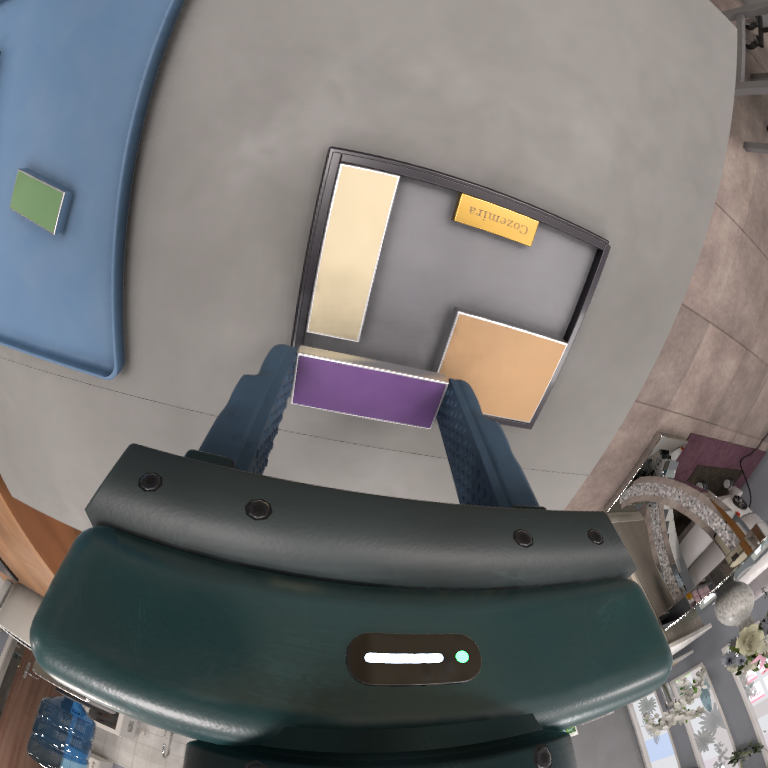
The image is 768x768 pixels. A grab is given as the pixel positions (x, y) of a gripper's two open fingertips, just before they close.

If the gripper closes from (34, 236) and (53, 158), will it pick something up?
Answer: Yes

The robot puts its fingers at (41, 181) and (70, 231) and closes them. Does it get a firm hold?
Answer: No

